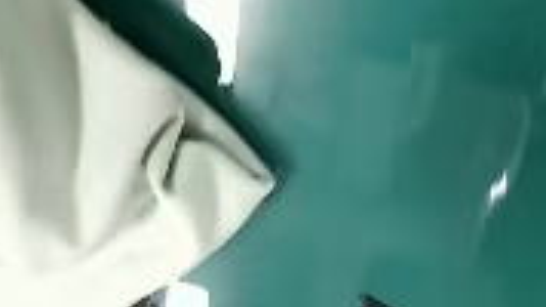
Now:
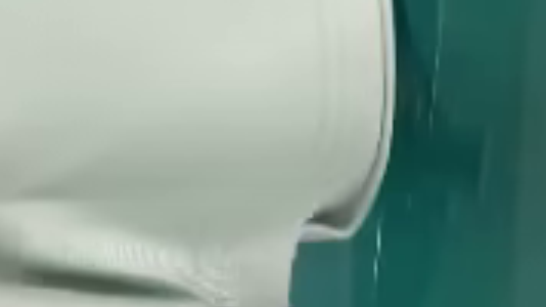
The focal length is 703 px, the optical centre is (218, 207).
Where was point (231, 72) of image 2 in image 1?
out of view
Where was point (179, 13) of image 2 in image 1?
out of view
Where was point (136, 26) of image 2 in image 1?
out of view
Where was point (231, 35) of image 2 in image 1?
out of view
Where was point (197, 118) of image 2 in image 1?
out of view
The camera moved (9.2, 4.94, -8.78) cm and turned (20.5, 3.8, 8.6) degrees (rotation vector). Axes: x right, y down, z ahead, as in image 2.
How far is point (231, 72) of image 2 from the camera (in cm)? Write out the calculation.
In image 1: out of view, so can't triangulate
Estimated depth ~ 24.4 cm
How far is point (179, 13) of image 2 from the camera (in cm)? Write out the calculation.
In image 1: out of view, so can't triangulate
Estimated depth ~ 24.4 cm
